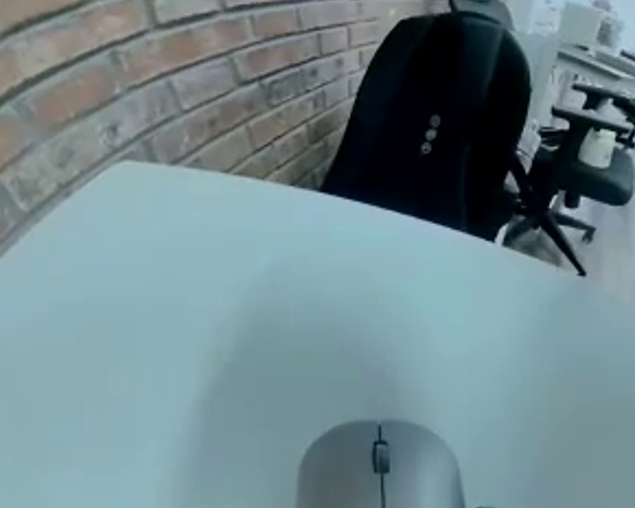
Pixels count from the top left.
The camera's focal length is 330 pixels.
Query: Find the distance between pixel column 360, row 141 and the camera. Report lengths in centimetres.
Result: 65.3 centimetres.
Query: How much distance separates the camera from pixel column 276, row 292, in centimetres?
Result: 20.8 centimetres.
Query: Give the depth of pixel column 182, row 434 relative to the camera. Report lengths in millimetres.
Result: 146 millimetres.
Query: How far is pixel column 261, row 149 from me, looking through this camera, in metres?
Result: 0.655 metres.
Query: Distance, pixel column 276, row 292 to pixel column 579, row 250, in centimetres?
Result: 173.4 centimetres.
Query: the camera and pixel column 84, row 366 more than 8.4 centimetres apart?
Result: Yes.
